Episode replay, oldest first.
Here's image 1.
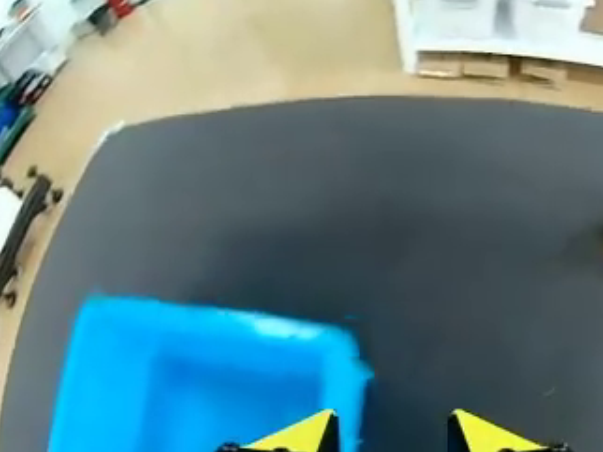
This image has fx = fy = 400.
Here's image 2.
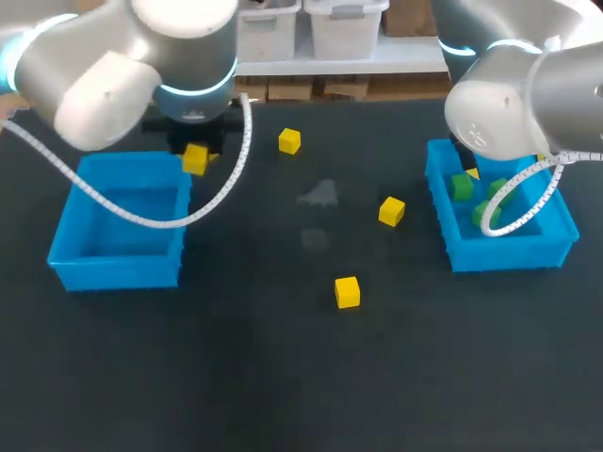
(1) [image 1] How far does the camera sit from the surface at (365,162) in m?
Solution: 0.3 meters
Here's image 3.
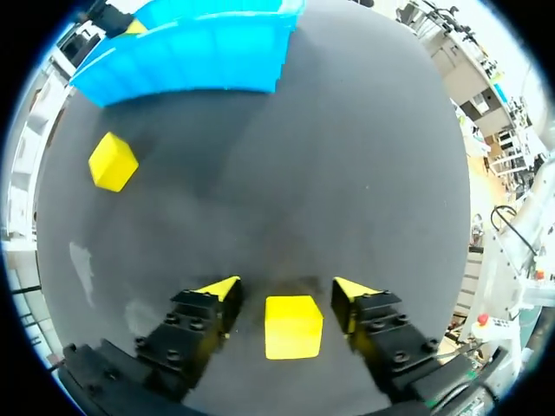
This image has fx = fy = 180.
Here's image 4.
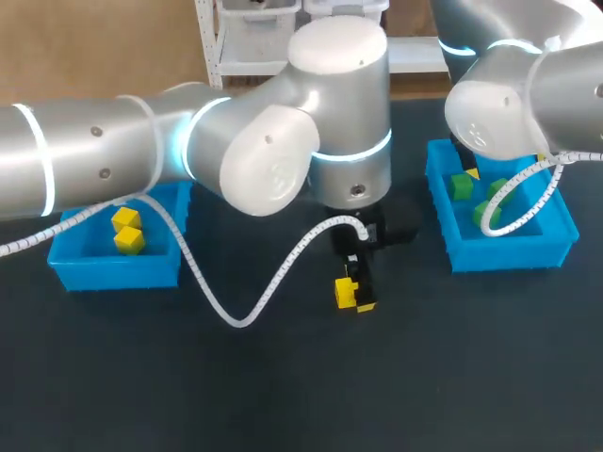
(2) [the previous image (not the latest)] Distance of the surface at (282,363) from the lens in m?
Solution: 0.1 meters
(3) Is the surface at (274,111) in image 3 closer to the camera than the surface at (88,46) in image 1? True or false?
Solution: True
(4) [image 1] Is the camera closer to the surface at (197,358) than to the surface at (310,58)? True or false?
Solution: True
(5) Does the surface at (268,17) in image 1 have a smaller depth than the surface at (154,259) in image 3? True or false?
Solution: False
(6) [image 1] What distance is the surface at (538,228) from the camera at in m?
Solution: 0.2 meters
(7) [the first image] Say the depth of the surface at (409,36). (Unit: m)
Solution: 1.3 meters
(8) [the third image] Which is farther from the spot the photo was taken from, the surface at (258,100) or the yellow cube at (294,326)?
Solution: The surface at (258,100)
